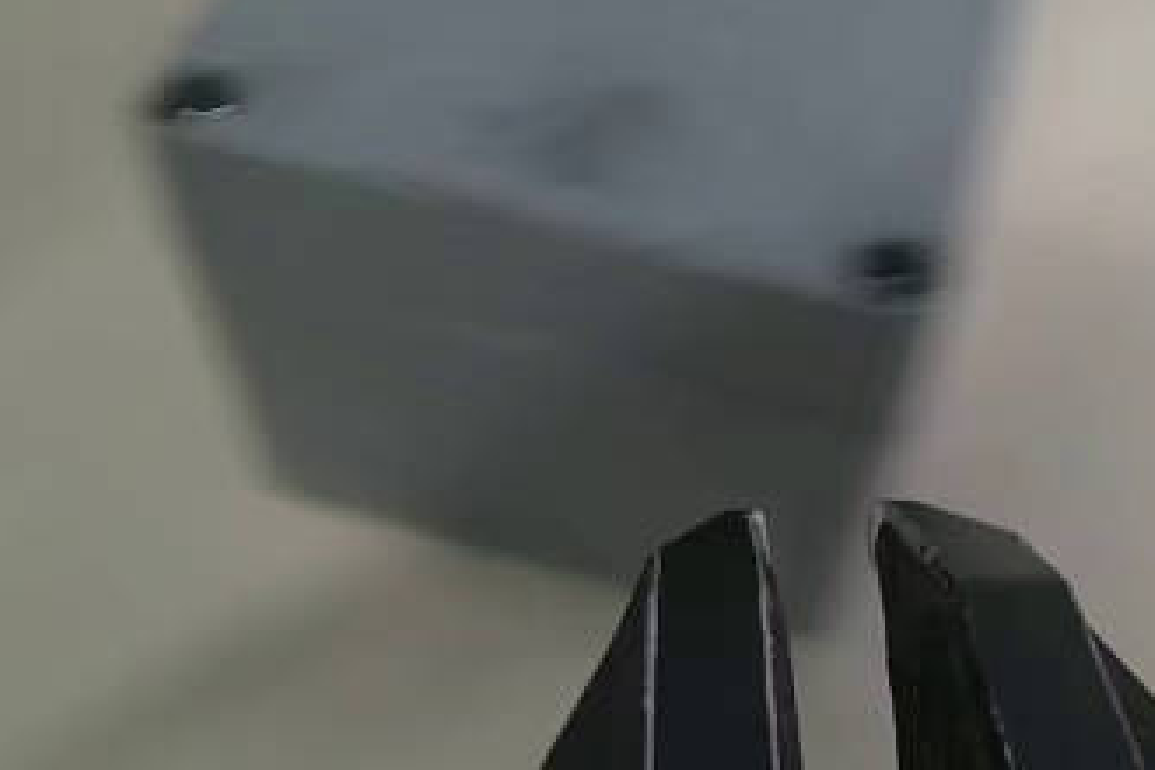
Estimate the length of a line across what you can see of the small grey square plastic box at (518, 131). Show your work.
Real size ≈ 6.6 cm
Endpoints: (182, 58), (958, 228)
Size in pixels = sqrt((958 - 182)^2 + (228 - 58)^2) = 794 px
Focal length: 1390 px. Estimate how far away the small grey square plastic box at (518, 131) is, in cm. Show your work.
Depth = focal length * real size / size in pixels = 1390 * 6.6 / 794 = 11.6 cm
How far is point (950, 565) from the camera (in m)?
0.09
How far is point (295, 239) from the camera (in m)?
0.12
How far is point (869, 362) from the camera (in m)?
0.11
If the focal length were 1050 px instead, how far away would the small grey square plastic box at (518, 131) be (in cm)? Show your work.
Depth = focal length * real size / size in pixels = 1050 * 6.6 / 794 = 8.7 cm
